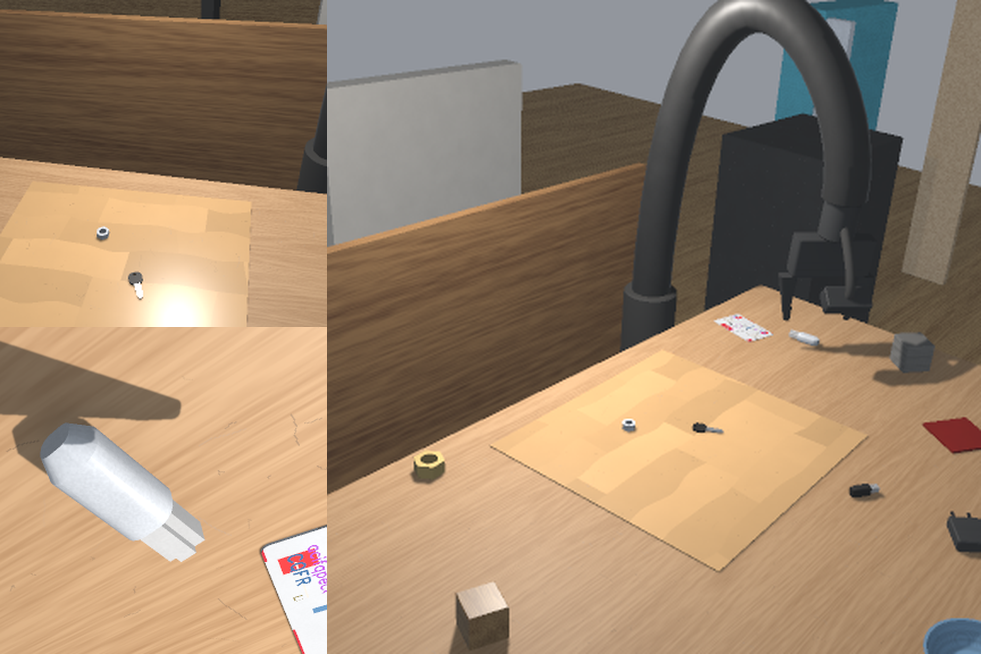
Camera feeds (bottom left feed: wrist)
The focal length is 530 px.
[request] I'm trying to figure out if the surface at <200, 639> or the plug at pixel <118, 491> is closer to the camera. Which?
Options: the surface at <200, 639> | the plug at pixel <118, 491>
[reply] the plug at pixel <118, 491>
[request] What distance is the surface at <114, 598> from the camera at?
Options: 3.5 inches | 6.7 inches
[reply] 6.7 inches
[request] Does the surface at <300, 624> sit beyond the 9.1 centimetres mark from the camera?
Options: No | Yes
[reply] Yes
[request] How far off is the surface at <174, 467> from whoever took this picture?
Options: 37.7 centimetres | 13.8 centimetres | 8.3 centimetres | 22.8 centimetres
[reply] 13.8 centimetres
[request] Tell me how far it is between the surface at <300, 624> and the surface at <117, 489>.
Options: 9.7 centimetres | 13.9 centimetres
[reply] 9.7 centimetres
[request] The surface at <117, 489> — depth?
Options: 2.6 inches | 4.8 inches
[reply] 4.8 inches
